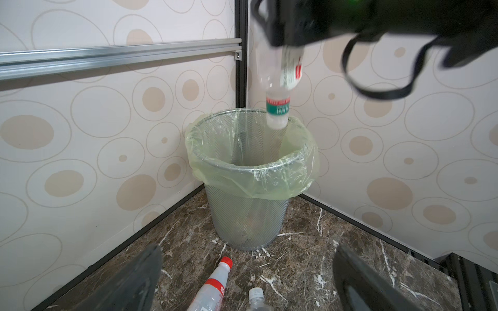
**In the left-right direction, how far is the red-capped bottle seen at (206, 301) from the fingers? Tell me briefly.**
0.075 m to the left, more or less.

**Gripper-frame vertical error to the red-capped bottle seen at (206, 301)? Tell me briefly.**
That's 0.295 m down, gripper frame.

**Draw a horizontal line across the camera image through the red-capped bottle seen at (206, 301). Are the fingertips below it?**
No.

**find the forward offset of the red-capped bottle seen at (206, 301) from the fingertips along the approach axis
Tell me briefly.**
Approx. 0.120 m.

